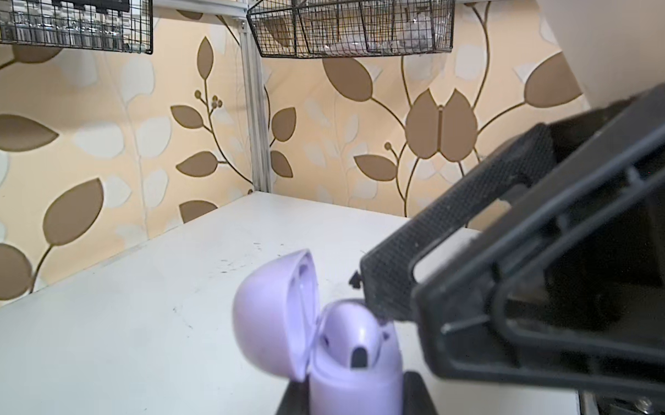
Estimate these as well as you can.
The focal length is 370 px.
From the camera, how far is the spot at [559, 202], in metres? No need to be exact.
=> about 0.08 metres
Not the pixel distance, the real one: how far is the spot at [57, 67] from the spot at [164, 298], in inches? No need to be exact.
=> about 14 inches
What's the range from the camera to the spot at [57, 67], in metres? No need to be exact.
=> about 0.57 metres
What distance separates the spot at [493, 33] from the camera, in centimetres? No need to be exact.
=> about 63 centimetres
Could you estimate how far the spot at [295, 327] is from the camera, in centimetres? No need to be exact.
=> about 8 centimetres
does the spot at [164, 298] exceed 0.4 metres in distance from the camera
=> yep
